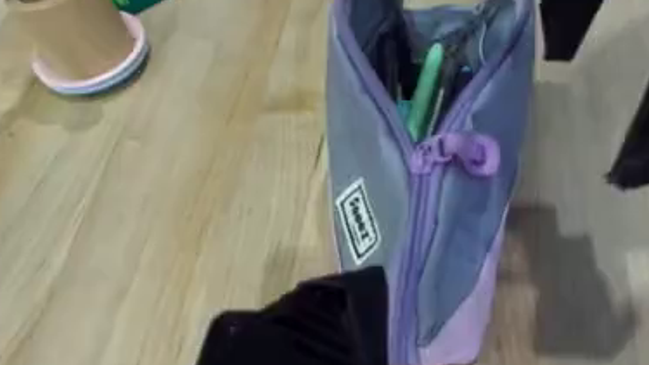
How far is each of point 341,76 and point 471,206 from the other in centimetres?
8.9

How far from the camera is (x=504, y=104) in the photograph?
1.017 ft

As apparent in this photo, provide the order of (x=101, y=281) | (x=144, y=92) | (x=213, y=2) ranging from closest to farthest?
(x=101, y=281), (x=144, y=92), (x=213, y=2)

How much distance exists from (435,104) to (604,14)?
0.172 m

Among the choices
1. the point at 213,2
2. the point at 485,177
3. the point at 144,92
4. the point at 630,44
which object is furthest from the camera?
the point at 213,2

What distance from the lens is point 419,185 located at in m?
0.271

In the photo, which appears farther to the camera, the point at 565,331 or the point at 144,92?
the point at 144,92

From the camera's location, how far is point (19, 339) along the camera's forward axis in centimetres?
35.5

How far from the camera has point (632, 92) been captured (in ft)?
1.302

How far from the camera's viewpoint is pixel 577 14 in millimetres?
267

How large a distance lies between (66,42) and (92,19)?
0.88 inches

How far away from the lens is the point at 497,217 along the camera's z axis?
1.056 ft

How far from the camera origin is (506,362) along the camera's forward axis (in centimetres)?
30.2

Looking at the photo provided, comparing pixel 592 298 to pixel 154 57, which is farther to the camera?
pixel 154 57

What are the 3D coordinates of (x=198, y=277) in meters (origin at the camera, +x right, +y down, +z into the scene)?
(-0.071, 0.054, 0.362)

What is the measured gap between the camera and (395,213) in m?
0.282

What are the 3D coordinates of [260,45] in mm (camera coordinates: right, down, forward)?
(-45, -98, 475)

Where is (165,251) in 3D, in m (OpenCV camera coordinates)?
(-0.092, 0.041, 0.376)

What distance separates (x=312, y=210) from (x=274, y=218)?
0.076 feet

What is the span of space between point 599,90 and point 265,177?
223mm

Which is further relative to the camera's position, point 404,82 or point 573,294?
point 404,82

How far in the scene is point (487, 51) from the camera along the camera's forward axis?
1.206 feet

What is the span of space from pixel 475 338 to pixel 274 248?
0.130 meters
